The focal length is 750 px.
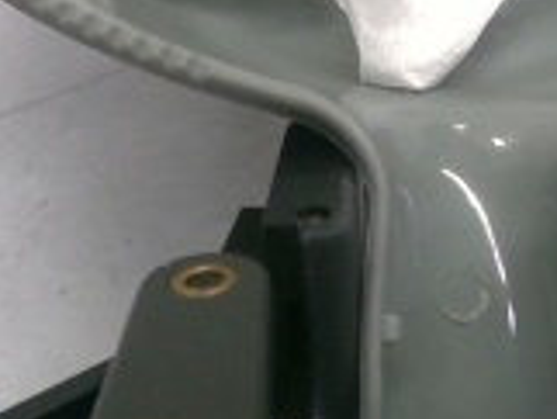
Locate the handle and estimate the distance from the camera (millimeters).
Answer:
(503,396), 71 millimeters

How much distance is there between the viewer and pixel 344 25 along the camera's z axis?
0.339 ft

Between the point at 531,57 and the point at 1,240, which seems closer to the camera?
the point at 531,57

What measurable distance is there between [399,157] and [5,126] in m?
0.10

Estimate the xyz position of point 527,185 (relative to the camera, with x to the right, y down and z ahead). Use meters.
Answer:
(0.027, -0.003, 0.079)

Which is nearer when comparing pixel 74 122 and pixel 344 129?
pixel 344 129

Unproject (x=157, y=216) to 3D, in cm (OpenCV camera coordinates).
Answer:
(-2.3, 0.2, 15.4)

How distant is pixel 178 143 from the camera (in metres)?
0.16

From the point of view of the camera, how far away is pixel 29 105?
0.16m

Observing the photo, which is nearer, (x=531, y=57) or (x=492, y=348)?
(x=492, y=348)

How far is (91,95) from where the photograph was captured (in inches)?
6.45

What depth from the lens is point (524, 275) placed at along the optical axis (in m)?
0.07

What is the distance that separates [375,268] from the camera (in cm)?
7.5

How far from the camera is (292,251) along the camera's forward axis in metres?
0.07

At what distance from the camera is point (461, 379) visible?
0.237 feet

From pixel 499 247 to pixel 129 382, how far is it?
4.1cm

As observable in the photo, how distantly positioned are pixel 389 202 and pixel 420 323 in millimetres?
13

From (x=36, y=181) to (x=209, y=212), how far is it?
0.108 ft
